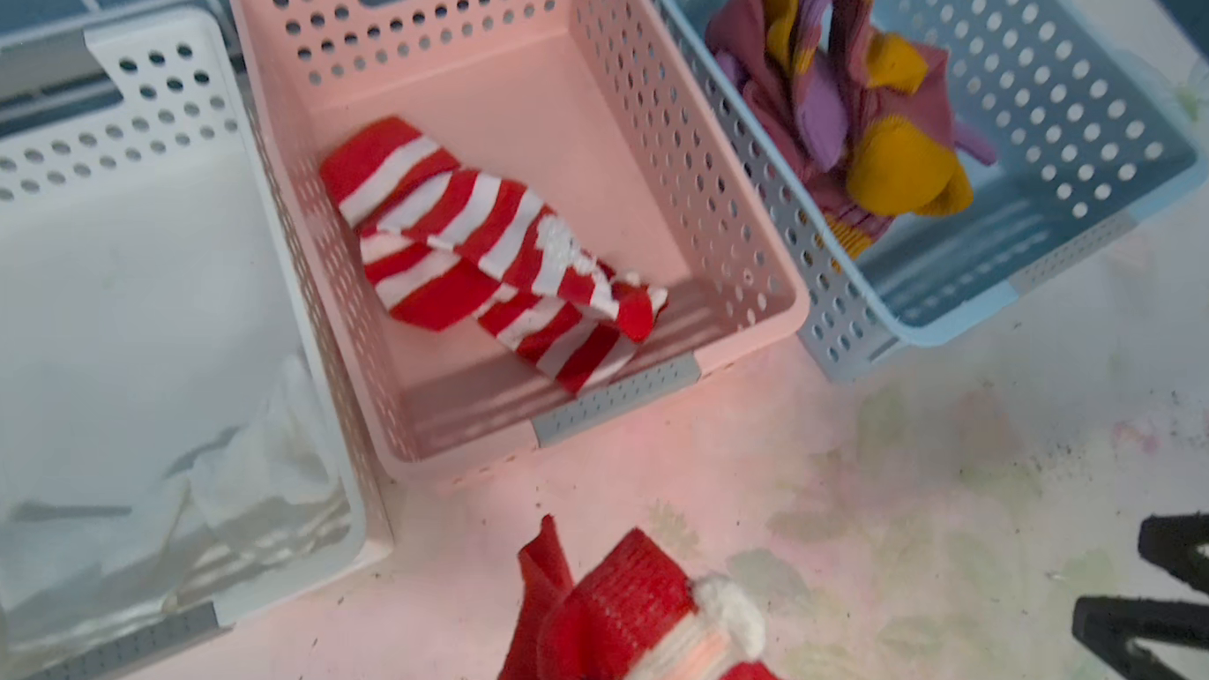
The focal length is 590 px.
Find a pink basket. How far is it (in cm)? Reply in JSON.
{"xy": [527, 63], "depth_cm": 41.2}
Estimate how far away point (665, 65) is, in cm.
32.5
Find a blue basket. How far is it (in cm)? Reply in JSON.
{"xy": [1103, 158], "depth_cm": 34.1}
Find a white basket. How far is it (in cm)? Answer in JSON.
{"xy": [39, 294], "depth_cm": 35.1}
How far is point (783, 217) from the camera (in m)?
0.321
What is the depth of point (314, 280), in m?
0.279
